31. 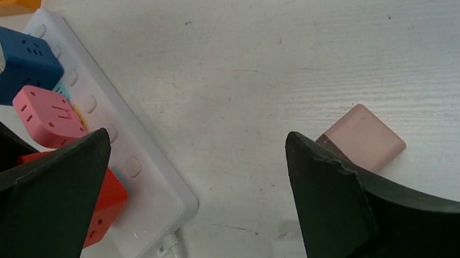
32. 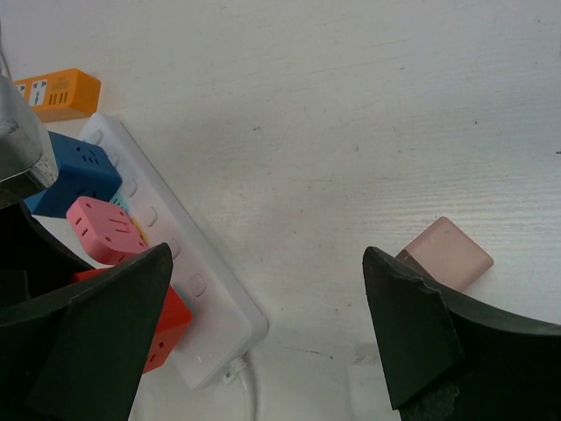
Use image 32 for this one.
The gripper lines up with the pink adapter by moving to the left.
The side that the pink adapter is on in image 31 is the left.
